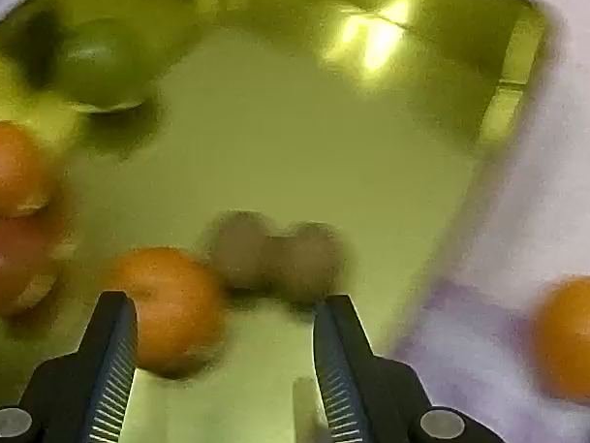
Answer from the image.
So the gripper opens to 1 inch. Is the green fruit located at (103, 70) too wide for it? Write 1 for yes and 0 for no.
1
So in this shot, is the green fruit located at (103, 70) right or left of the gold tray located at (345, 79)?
left
